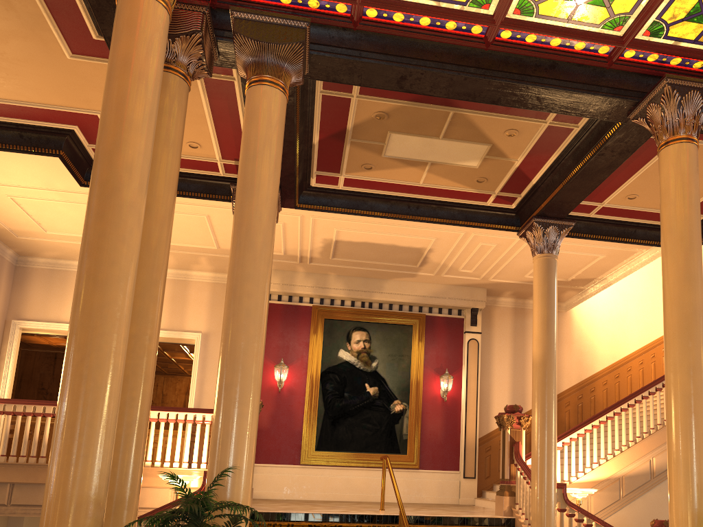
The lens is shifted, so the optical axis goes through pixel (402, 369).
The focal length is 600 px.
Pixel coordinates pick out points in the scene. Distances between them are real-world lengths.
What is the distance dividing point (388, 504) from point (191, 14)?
8.92m

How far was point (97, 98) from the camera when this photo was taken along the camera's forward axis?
6.77 meters

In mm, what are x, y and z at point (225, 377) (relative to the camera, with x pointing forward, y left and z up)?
(4629, 1341, -62)

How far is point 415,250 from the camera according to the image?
1131 centimetres

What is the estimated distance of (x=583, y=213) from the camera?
9.23m

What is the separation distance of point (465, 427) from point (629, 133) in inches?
302

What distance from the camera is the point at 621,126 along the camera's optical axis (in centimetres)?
645

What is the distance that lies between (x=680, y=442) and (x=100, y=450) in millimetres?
4590

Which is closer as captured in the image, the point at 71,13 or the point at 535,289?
the point at 71,13

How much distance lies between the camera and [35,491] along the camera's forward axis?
8.37 m

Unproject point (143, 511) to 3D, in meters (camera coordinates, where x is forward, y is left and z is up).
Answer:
(8.57, 3.63, -2.04)

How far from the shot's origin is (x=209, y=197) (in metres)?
8.54

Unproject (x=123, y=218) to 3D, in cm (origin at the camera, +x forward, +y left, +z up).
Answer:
(388, 180, 98)

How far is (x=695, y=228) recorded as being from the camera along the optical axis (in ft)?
18.2

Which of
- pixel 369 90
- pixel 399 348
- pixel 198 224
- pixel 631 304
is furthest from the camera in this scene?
pixel 631 304

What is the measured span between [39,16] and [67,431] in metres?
4.38

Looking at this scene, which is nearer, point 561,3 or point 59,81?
point 561,3

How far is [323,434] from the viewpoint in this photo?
12673 mm

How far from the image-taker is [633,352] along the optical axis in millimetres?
14486

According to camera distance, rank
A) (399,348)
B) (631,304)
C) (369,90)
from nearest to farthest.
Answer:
(369,90) → (399,348) → (631,304)

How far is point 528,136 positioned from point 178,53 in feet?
13.4

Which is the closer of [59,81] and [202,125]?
[59,81]

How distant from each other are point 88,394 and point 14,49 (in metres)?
4.60
